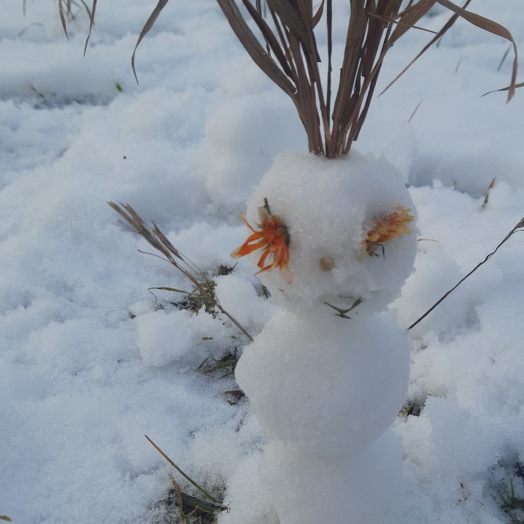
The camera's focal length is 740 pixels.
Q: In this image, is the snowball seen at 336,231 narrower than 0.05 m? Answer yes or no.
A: no
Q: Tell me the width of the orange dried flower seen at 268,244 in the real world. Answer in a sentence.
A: Width-wise, the orange dried flower seen at 268,244 comes in at 0.029 m.
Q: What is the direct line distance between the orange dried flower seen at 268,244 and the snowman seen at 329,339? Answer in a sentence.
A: A string stretched from the orange dried flower seen at 268,244 to the snowman seen at 329,339 would measure 0.067 m.
